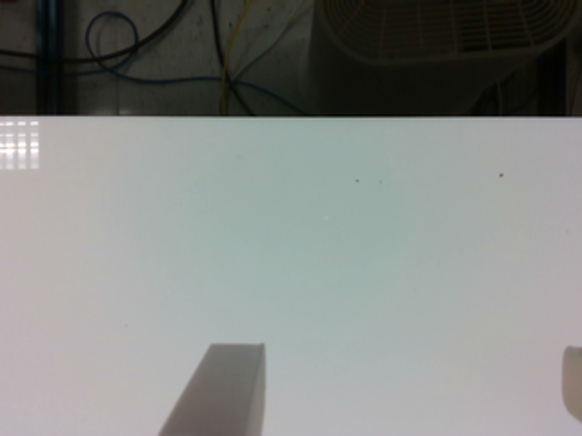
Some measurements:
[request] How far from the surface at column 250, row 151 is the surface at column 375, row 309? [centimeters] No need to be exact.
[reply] Approx. 12 cm
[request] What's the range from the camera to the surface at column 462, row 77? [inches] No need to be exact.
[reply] Approx. 36 in
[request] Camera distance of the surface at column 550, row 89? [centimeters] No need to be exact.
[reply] Approx. 128 cm
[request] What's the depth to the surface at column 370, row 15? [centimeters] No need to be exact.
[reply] Approx. 82 cm
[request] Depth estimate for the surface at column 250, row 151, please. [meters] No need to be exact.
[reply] Approx. 0.33 m
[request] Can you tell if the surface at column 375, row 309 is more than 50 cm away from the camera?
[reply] No
